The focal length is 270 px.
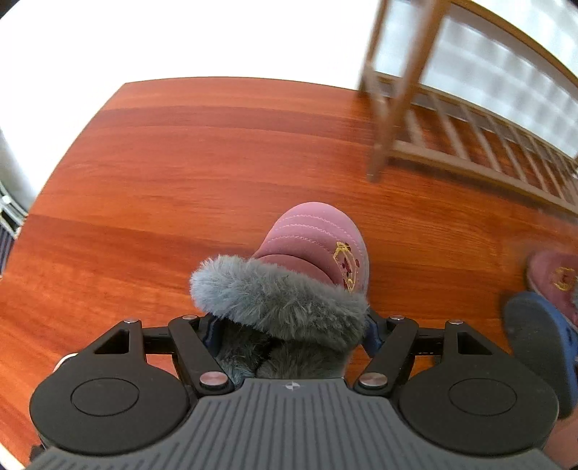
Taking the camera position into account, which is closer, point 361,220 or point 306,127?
point 361,220

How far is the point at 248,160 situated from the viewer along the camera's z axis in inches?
12.96

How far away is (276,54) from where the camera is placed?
40.3cm

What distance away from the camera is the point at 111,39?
1.122 feet

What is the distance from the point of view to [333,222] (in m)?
0.18

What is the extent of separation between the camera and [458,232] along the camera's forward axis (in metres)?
0.30

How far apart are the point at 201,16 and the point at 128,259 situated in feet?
1.37

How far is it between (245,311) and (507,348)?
1.046 feet

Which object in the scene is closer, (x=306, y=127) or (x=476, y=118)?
(x=306, y=127)

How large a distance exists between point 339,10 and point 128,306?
0.50m

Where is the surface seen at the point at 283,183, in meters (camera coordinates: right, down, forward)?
(-0.012, -0.063, 0.314)

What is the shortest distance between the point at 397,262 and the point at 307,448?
0.26 metres

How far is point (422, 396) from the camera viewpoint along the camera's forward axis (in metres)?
0.05

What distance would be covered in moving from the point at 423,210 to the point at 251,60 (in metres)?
0.39

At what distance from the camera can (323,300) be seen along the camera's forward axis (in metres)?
0.10

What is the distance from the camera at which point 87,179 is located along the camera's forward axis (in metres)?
0.30

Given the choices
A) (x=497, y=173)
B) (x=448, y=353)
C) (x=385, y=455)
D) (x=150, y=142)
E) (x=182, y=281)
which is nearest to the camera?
(x=385, y=455)

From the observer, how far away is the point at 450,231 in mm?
302

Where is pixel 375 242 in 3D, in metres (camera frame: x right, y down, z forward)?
(0.089, 0.005, 0.284)

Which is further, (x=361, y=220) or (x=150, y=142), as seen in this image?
(x=150, y=142)

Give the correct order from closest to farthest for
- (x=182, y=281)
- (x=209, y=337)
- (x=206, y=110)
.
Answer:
(x=209, y=337)
(x=182, y=281)
(x=206, y=110)

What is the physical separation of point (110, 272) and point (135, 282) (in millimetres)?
35

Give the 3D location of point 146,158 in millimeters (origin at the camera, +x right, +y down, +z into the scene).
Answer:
(-202, -109, 322)
